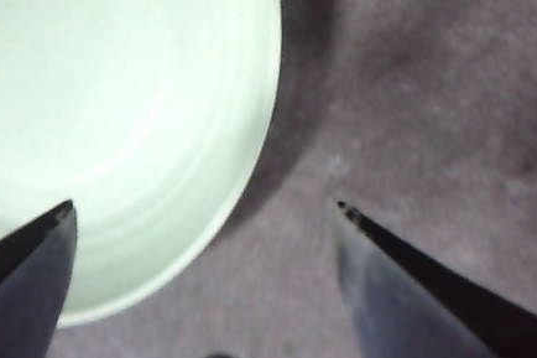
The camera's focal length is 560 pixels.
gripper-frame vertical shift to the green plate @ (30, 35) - up by 2.1 cm
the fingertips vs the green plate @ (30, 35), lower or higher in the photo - lower
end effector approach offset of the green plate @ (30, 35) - 9.2 cm
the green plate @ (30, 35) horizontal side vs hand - left
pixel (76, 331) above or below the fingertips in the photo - below
